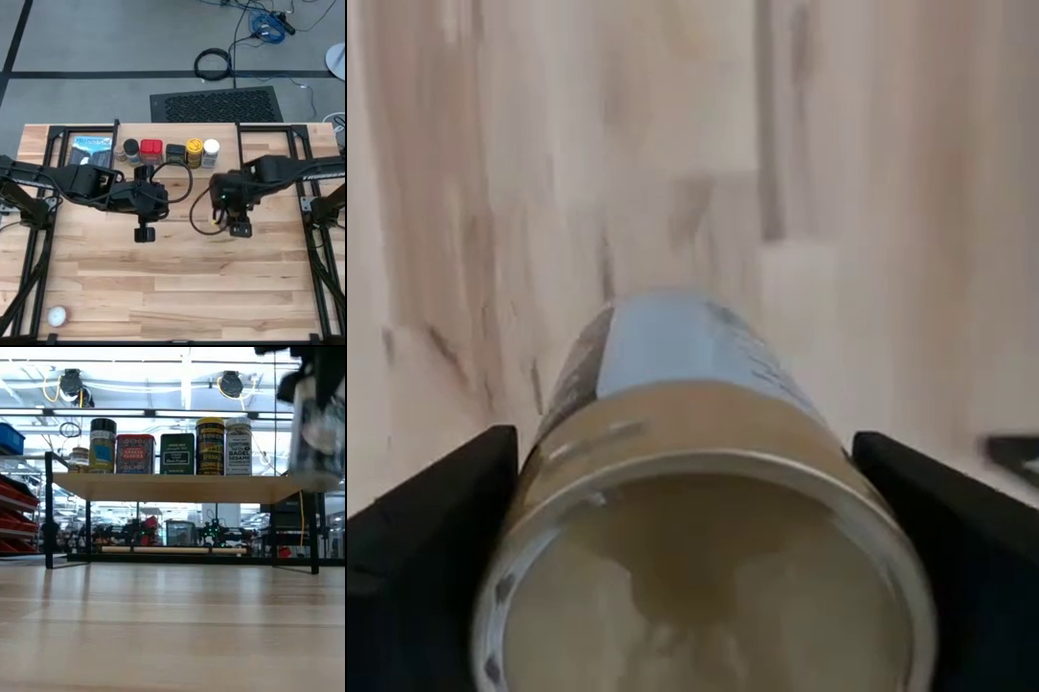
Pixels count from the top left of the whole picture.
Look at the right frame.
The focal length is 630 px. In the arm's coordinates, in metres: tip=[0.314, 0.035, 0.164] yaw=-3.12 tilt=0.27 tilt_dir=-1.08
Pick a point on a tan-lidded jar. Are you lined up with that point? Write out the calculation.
Tan-lidded jar: at (695, 510)
Spot straight below the gripper: (690, 457)
Error right in the image ~ 0.002 m
Error up in the image ~ 0.004 m
Image right, in the arm's axes = (cos(yaw), sin(yaw)) = (cos(-3.12), sin(-3.12)) = (-1.000, -0.022)
Image up, in the arm's axes = (-sin(yaw), cos(yaw)) = (0.022, -1.000)
Move = error right * image right + error up * image up = 0.002 * (-1.000, -0.022) + 0.004 * (0.022, -1.000) = (-0.002, -0.004) m
Goal = tip + move = (0.314, 0.035) + (-0.002, -0.004) = (0.312, 0.031) m
Length of the move = sqrt((-0.002)**2 + (-0.004)**2) = 0.004 m
Lined up (within 0.02 m)? 0.004 < 0.02, so yes
